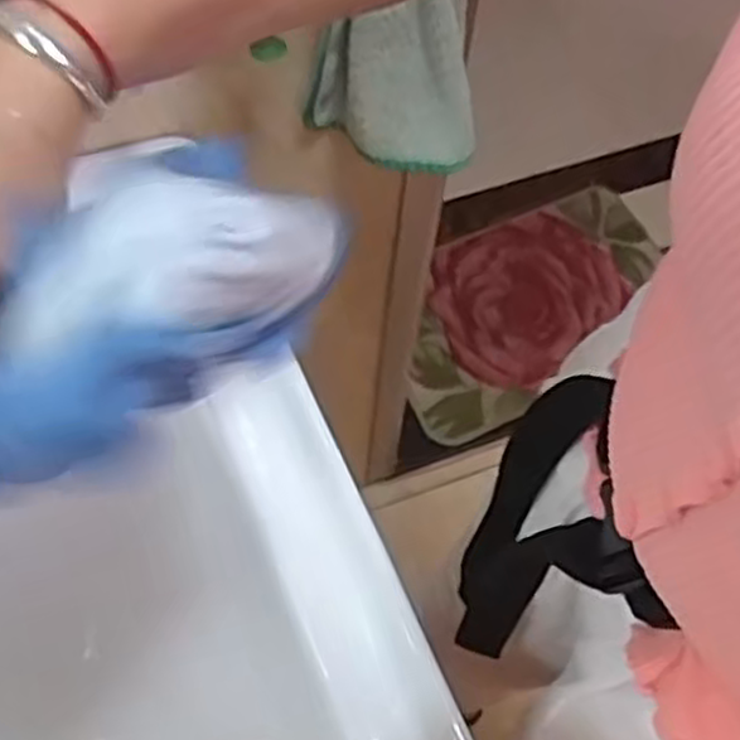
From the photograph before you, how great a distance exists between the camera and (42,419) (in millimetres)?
274

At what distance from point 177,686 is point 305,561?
138mm

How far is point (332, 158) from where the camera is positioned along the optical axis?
2.653 feet

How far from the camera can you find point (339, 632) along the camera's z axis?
1.870 feet

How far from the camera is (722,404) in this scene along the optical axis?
0.279 metres

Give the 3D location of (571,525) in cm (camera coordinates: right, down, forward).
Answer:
(10.1, 7.9, 45.3)

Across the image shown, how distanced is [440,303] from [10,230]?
1.286m

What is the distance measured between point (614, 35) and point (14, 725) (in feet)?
5.989

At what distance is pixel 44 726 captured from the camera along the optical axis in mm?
604

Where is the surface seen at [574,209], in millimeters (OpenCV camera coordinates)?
(379, -289, 1731)

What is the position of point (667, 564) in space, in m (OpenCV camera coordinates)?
(0.117, 0.078, 0.357)

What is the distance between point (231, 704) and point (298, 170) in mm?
444

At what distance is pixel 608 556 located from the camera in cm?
40.7

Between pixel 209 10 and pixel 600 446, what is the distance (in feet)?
0.862

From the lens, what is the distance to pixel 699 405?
0.986 feet

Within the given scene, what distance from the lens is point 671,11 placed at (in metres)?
2.037

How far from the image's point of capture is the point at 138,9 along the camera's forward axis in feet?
1.013

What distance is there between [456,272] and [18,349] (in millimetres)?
1378
